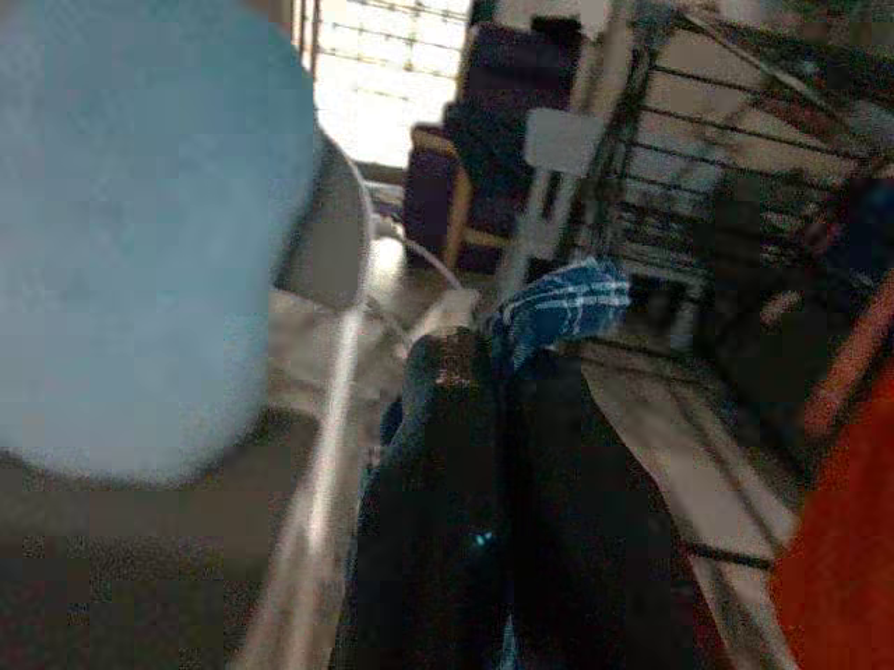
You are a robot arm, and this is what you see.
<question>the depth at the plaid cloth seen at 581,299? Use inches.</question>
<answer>Approximately 3.3 inches.</answer>
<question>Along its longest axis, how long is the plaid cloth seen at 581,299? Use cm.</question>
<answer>Estimated 2.3 centimeters.</answer>
